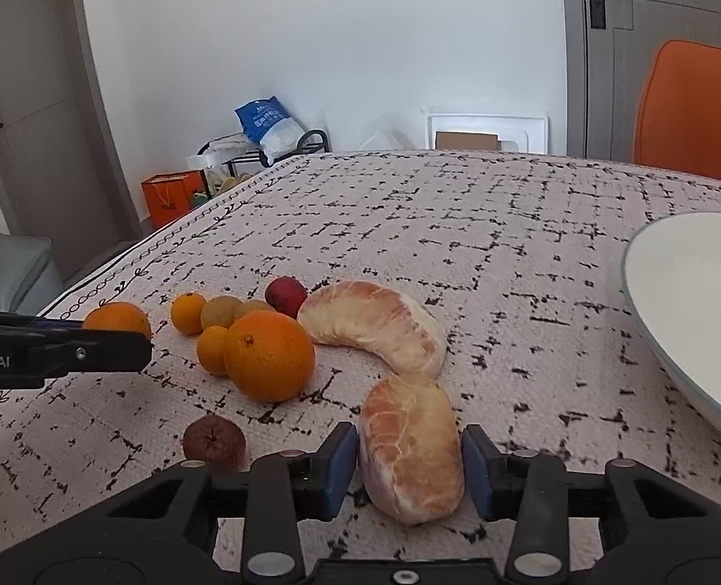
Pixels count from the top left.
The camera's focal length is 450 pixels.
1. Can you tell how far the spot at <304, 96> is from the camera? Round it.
187 cm
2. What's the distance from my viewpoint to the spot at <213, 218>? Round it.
43 cm
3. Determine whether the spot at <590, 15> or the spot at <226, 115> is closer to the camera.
the spot at <590, 15>
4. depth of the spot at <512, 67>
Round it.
143 cm
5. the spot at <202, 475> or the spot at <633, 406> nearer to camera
the spot at <202, 475>
